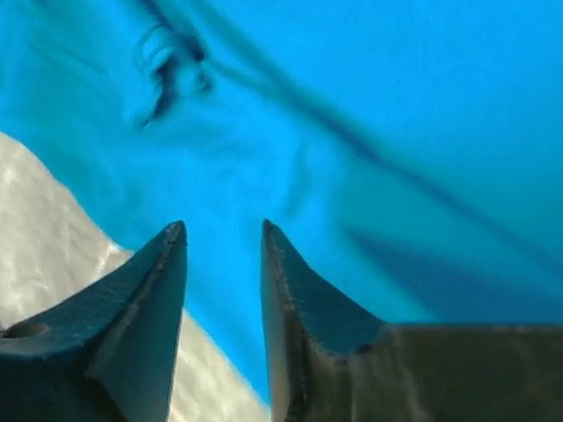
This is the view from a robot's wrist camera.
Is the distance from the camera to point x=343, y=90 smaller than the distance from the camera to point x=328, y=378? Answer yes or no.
No

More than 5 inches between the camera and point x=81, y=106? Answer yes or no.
Yes

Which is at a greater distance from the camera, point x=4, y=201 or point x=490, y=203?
point x=4, y=201

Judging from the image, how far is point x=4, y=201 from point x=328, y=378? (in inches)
17.2

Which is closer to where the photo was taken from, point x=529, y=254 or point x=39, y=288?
point x=529, y=254

